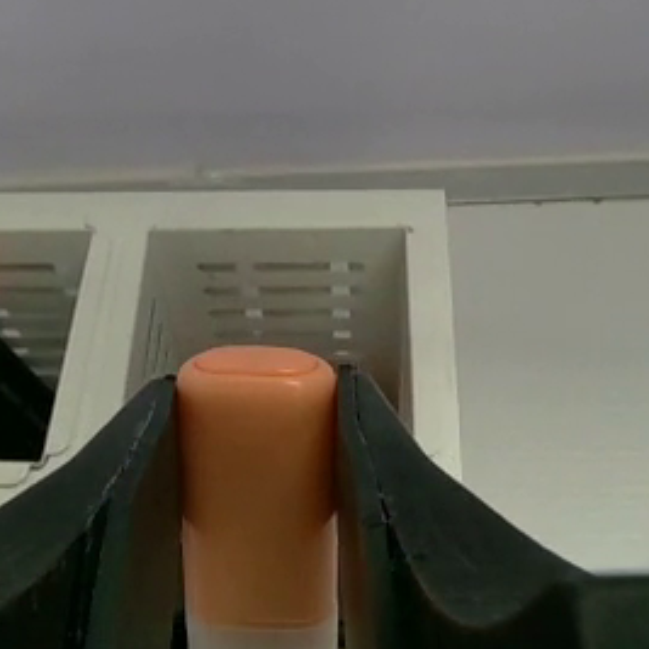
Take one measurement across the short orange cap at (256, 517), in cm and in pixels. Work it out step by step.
True size ≈ 4.2 cm
Edge pixels: (256, 348), (256, 625)
Size in pixels = 625 - 348 = 277 px
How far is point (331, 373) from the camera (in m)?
0.134
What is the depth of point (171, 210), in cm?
28.3
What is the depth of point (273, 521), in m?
0.137
